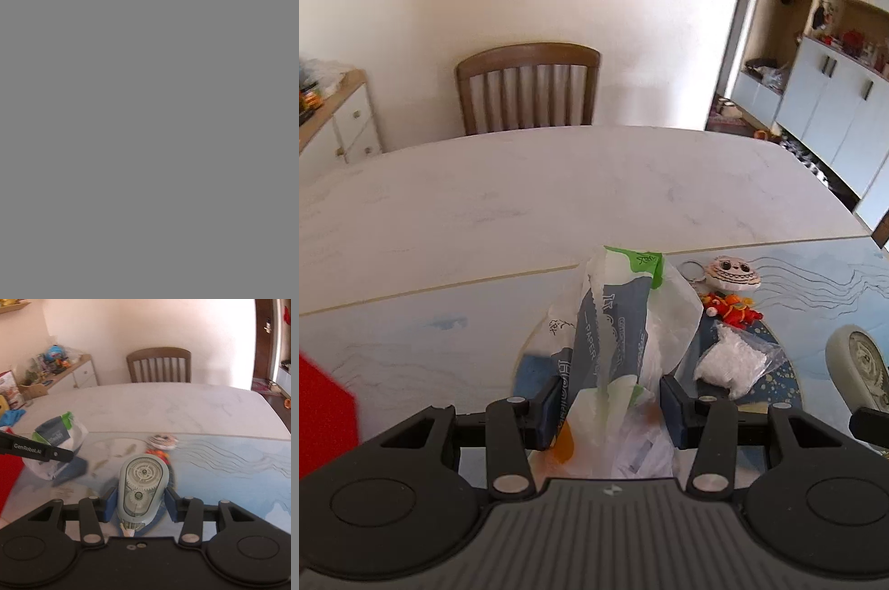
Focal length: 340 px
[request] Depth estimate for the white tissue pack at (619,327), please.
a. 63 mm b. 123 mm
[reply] b.
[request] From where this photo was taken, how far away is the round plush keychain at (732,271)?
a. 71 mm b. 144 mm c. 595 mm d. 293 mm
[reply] d.
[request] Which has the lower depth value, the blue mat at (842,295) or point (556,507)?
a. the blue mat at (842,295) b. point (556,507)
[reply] b.
